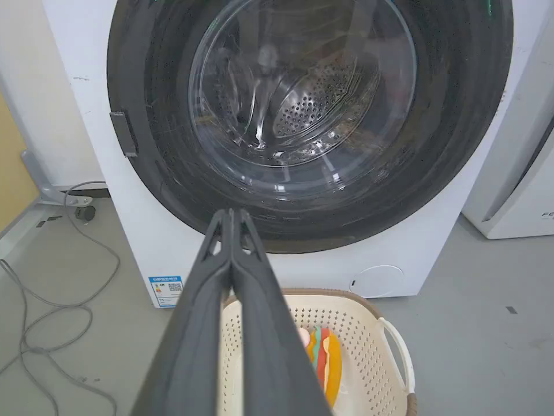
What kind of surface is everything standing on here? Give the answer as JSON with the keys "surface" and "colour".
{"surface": "floor", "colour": "grey"}

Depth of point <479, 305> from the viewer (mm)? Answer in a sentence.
From the viewpoint of this photo, point <479, 305> is 711 millimetres away.

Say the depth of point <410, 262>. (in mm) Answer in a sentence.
Point <410, 262> sits 612 millimetres from the camera.

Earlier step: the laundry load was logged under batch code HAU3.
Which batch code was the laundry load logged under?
HAU3

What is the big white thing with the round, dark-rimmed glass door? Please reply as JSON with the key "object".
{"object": "front-loading washing machine"}

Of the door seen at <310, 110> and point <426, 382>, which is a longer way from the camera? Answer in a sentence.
Given the door seen at <310, 110> and point <426, 382>, the farther one from the lens is point <426, 382>.

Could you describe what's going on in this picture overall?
A gripper reaches in from the bottom of the view, in front of a white appliance with a round glass door. Below it sits a cream basket with colourful items inside. A grey cable lies loosely curled on the left.

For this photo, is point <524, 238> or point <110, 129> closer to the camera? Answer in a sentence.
Of point <524, 238> and point <110, 129>, nearest the camera position is point <110, 129>.

